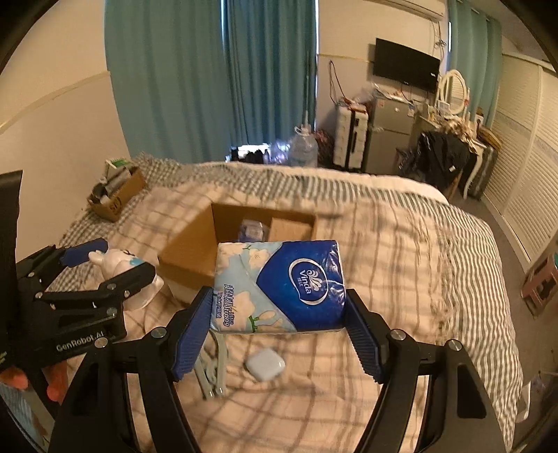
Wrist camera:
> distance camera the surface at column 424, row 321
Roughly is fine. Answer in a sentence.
The camera is separated from the surface at column 424, row 321 by 31 cm.
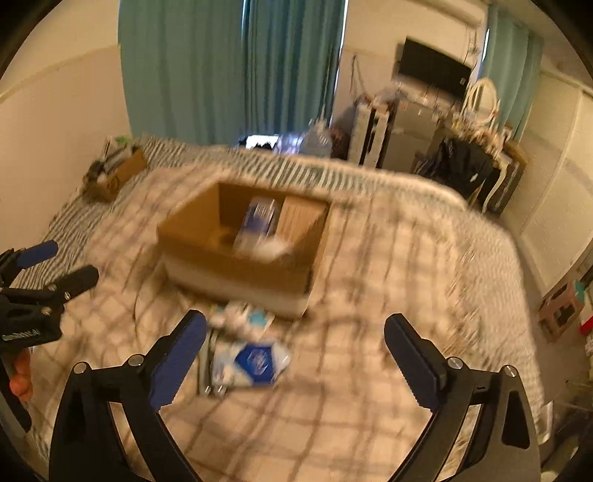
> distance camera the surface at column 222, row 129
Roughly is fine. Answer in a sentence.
The camera is separated from the surface at column 222, row 129 by 181 cm.
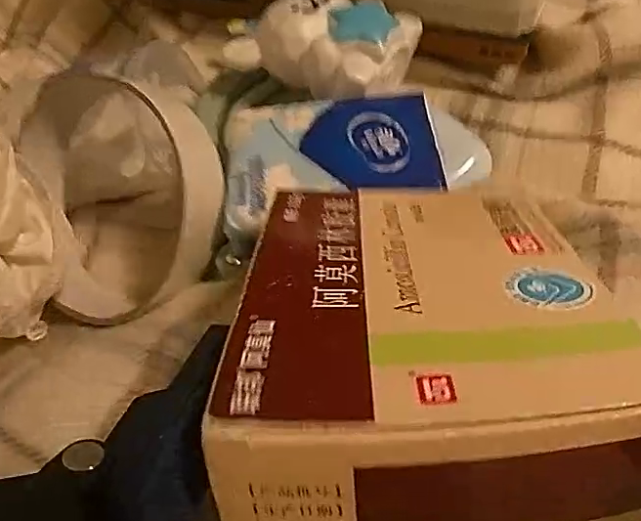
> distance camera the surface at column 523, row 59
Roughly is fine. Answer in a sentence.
The camera is separated from the surface at column 523, row 59 by 25 cm.
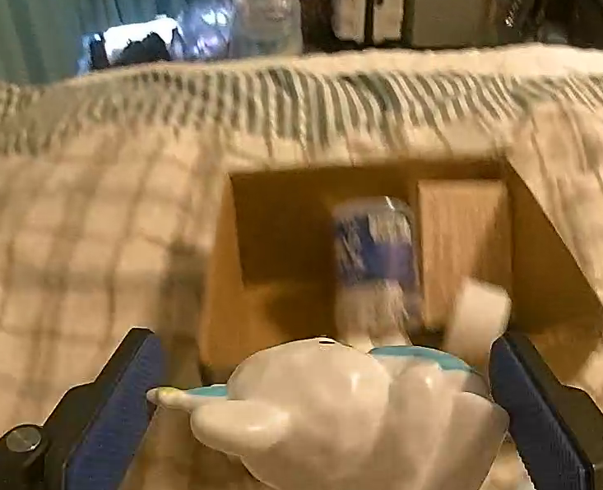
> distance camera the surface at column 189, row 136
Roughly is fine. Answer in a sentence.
The camera is separated from the surface at column 189, row 136 by 49 cm.
